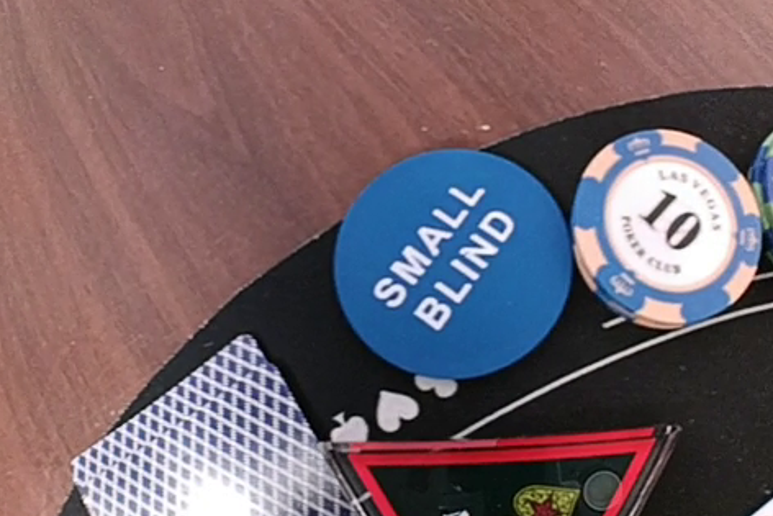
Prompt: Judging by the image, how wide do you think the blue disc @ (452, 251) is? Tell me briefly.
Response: 4.9 centimetres

